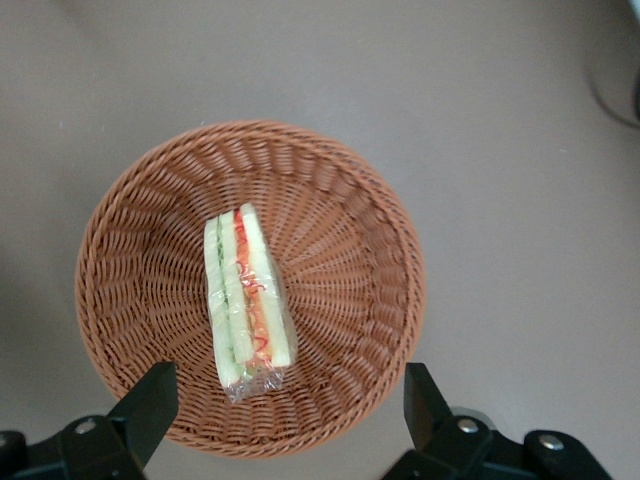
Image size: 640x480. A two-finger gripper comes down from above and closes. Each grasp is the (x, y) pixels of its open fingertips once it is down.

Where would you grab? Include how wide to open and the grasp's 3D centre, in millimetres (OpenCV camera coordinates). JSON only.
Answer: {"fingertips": [[200, 335], [297, 310]], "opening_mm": 74, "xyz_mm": [-55, 58, 289]}

